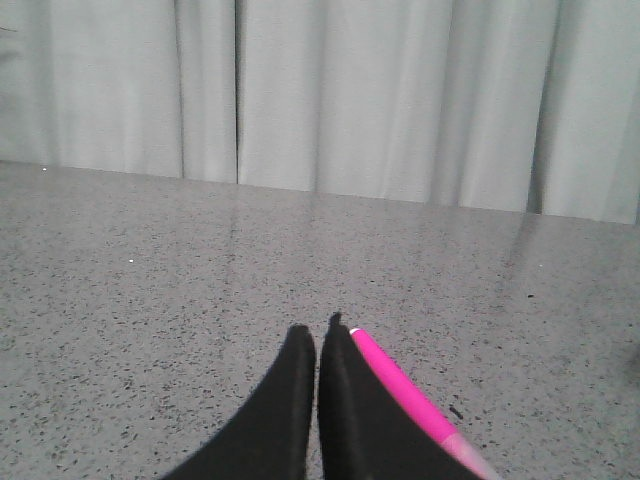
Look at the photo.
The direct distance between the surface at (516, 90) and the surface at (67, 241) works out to 538 millimeters.
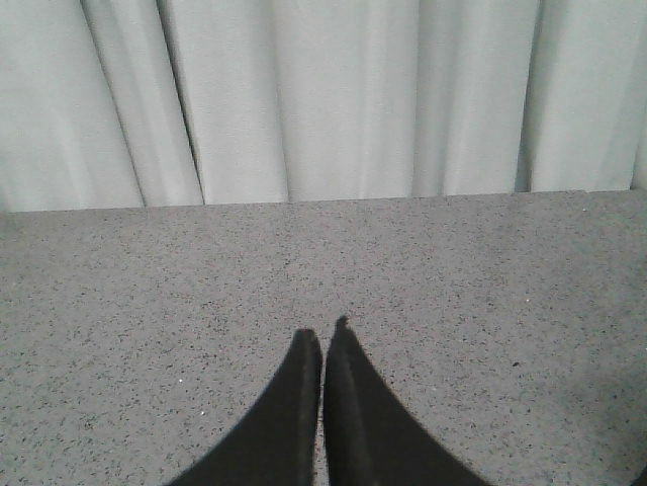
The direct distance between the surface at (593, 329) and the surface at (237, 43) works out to 432 millimeters.
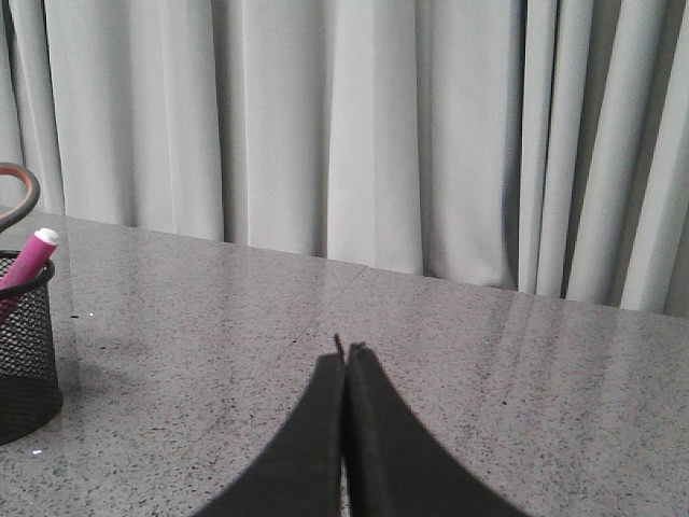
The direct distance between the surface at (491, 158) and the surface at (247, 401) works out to 405 millimeters.
